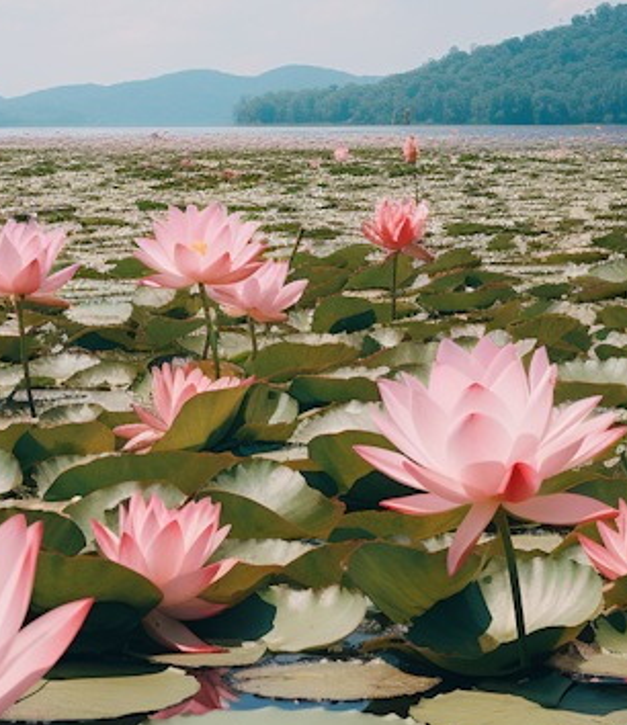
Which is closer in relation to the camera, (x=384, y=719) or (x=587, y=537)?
(x=384, y=719)

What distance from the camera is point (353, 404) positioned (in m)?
2.43

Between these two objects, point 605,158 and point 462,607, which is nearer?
point 462,607

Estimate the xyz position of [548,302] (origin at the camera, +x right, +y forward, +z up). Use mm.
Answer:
(875, 3776, 230)

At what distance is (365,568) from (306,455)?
920 mm

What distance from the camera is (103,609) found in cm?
143

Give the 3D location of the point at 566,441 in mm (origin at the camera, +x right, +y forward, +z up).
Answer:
(301, 1219, -92)

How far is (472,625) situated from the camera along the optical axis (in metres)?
1.49

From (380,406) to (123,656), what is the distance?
97 centimetres

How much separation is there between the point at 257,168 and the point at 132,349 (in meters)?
11.9

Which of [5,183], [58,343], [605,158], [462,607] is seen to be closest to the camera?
[462,607]

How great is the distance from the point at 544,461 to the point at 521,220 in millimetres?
6701

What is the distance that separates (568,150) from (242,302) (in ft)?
67.6

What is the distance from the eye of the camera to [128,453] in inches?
83.2

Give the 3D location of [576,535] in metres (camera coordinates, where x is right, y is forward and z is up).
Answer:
(0.42, 1.65, -0.27)

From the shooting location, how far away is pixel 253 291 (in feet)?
8.63

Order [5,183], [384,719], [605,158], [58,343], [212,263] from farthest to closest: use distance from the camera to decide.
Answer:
[605,158] → [5,183] → [58,343] → [212,263] → [384,719]

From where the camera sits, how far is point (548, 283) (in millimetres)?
4497

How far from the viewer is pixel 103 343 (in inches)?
146

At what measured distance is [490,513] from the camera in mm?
1260

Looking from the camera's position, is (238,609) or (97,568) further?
(238,609)

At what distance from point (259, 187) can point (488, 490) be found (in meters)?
10.6

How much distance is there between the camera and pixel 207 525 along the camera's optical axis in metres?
1.43
